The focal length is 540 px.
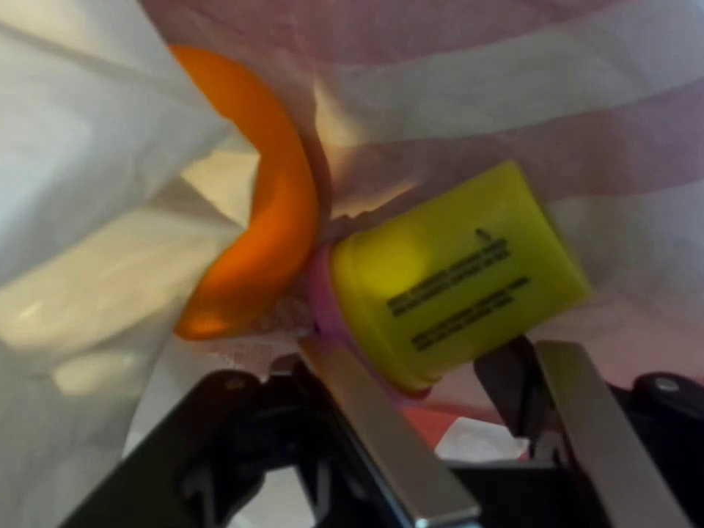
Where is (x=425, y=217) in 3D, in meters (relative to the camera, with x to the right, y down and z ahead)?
(0.017, -0.011, 0.130)

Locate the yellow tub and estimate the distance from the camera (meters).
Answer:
[456,275], 0.126 meters

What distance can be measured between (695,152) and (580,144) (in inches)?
1.00

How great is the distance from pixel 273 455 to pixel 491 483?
0.150 ft

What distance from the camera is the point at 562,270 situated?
0.417ft

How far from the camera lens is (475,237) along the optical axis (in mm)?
125

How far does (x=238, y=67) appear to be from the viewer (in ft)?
0.442

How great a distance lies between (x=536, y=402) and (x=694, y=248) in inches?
2.39

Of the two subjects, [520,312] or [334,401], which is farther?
[520,312]

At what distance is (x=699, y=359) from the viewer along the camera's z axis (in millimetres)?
168

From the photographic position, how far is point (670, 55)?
0.411 feet

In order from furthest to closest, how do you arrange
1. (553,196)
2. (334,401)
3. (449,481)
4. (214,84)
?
(553,196) > (214,84) > (334,401) > (449,481)

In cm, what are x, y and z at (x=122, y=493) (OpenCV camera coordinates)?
(-3.4, 3.5, 7.8)

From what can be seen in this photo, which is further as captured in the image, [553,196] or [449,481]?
[553,196]

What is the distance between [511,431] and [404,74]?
0.097m

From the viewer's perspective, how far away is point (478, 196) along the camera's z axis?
12.7cm

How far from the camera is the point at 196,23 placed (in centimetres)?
14.5

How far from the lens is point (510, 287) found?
0.416 ft
